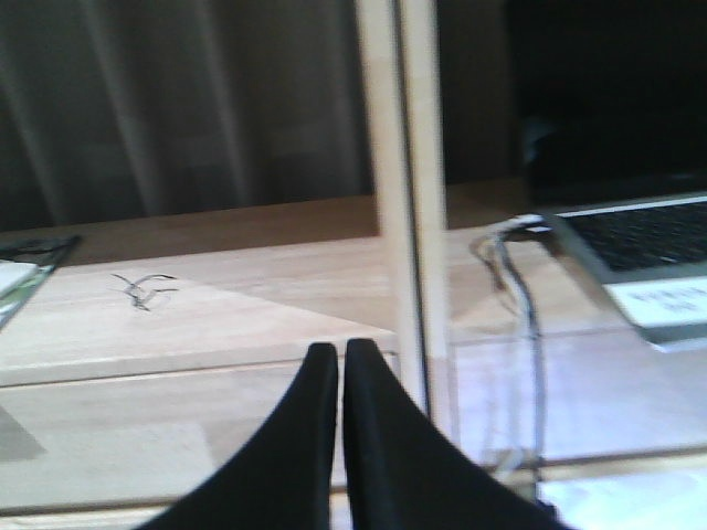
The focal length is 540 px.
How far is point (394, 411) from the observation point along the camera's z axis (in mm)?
87

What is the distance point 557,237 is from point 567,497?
0.784ft

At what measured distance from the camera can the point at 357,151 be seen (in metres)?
0.756

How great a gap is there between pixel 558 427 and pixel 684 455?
12.6 cm

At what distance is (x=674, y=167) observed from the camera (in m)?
0.565

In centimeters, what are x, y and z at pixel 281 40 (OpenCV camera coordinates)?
(-7.5, -25.7, 69.8)

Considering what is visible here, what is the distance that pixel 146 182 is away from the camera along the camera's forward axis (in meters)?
0.759

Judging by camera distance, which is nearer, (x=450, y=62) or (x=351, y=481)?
(x=351, y=481)

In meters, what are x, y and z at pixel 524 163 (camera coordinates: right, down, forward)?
(0.191, -0.081, 0.571)

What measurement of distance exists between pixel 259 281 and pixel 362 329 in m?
0.136

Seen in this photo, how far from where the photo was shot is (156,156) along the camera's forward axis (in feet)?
2.463

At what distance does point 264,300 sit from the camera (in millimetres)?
485

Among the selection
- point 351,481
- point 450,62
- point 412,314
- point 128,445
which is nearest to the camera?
point 351,481

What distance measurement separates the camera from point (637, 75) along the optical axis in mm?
563

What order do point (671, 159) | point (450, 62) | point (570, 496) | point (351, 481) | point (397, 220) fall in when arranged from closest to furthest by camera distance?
1. point (351, 481)
2. point (397, 220)
3. point (570, 496)
4. point (671, 159)
5. point (450, 62)

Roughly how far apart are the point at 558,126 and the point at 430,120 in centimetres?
27.0

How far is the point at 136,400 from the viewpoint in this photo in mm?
446

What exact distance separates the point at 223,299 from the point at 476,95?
0.422 m

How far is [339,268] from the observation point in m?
0.520

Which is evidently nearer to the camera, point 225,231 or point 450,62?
point 225,231

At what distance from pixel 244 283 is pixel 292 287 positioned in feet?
0.165

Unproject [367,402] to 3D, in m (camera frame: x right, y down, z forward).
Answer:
(0.004, 0.026, 0.090)

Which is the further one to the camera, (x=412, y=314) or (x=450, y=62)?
(x=450, y=62)
